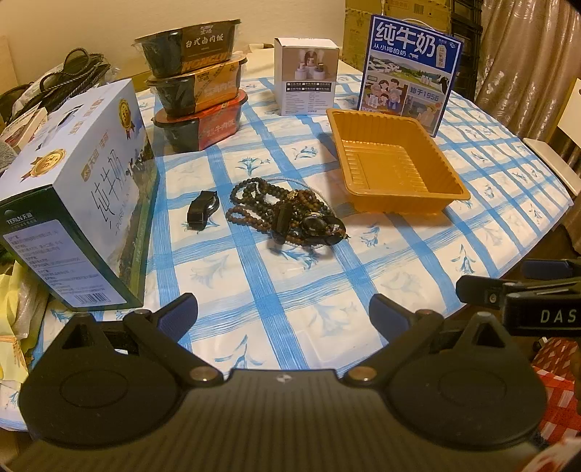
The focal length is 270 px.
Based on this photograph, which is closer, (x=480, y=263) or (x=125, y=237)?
(x=125, y=237)

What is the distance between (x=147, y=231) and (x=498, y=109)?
216.9 centimetres

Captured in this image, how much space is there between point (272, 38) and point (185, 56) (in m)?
1.03

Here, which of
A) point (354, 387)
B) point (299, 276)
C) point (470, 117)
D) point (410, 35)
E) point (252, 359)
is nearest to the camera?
point (354, 387)

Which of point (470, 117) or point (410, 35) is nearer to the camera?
point (410, 35)

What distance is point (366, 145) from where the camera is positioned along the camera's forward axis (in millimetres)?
541

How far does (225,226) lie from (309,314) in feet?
0.58

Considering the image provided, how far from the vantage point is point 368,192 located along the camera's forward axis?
35.8cm

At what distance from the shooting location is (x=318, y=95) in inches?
23.26

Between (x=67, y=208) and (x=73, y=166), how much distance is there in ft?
0.13

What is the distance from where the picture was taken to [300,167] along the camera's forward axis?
0.48 m

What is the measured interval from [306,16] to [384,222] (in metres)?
1.28

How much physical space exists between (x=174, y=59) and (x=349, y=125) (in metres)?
0.37

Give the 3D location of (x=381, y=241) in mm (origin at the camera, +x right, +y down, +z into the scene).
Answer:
(142, 16, 371)

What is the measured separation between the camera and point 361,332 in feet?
0.93

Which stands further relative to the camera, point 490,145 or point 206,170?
point 490,145

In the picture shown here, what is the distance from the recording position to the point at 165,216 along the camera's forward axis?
398 millimetres

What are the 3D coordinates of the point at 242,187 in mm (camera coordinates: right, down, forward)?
(-67, -71, 445)

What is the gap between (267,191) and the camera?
0.43 meters

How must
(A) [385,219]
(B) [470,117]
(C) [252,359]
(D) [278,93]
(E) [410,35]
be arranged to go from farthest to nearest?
1. (B) [470,117]
2. (D) [278,93]
3. (E) [410,35]
4. (A) [385,219]
5. (C) [252,359]

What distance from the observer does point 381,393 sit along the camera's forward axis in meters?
0.05

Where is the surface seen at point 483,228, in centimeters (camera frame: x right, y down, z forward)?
(36.4, -0.2, 39.4)

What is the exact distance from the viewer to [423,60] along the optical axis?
480mm
